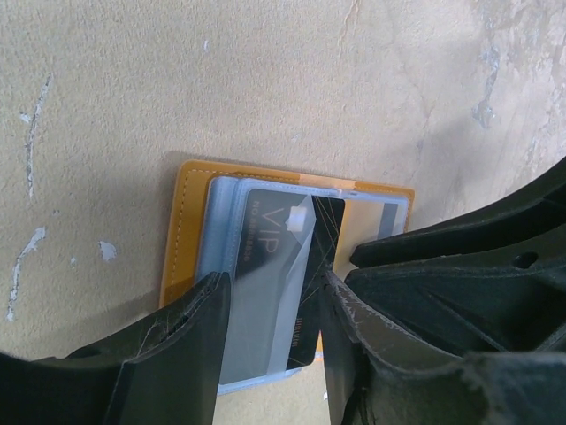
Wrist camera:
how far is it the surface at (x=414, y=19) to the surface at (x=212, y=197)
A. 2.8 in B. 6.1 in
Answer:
B.
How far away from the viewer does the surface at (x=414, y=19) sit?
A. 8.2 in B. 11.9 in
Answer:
A.
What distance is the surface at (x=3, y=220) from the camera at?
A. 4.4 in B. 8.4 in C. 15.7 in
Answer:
A.
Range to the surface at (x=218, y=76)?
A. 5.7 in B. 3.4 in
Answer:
A.
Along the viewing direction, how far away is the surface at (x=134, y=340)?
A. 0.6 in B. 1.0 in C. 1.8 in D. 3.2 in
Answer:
D.
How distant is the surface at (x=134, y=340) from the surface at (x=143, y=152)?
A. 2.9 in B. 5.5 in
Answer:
A.
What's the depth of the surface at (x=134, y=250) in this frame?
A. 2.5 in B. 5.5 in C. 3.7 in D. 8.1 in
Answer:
B.
